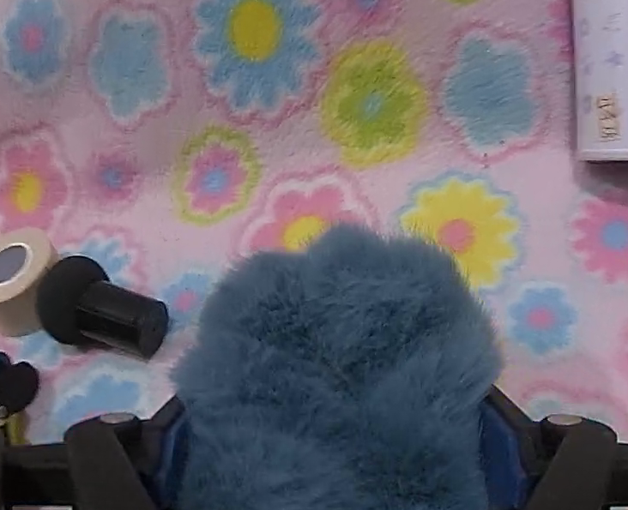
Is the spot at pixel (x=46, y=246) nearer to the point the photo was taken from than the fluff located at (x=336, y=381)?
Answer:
No
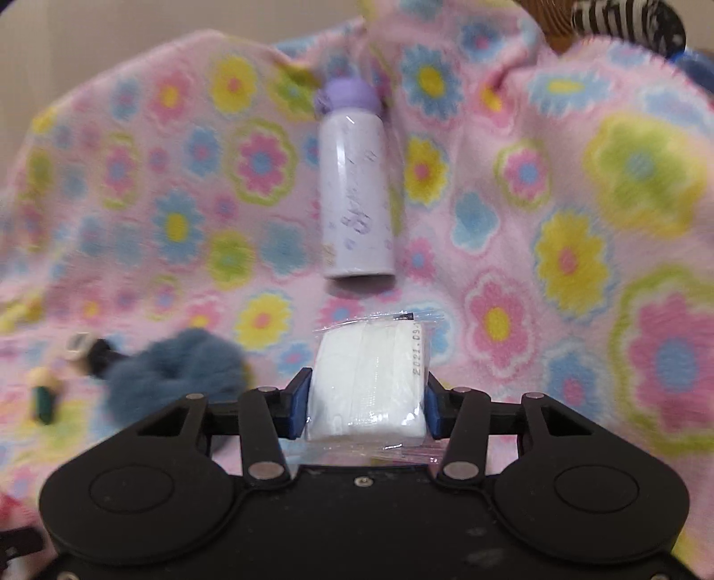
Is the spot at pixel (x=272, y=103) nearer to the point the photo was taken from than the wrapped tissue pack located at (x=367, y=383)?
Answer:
No
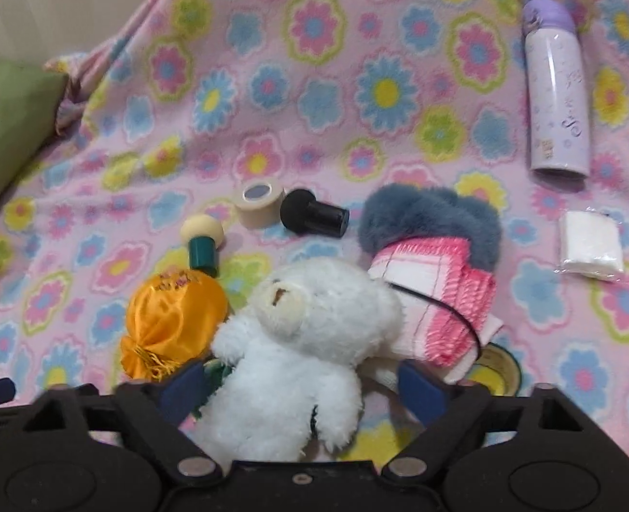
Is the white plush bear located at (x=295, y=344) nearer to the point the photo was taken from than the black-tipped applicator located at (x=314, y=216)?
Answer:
Yes
